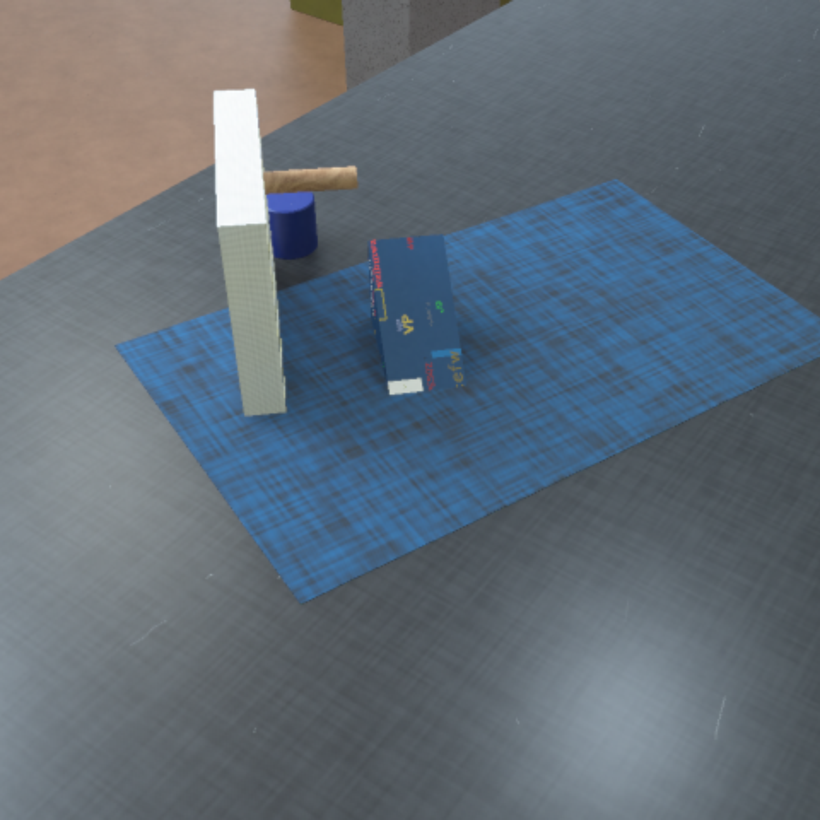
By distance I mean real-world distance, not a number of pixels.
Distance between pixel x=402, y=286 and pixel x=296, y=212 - 12.4 centimetres
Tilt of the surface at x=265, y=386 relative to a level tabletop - 90°
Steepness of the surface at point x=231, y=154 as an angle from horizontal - 0°
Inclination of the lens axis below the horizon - 41°
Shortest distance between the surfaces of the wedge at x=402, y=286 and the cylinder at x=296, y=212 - 9.1 centimetres
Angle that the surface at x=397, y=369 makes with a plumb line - 53°
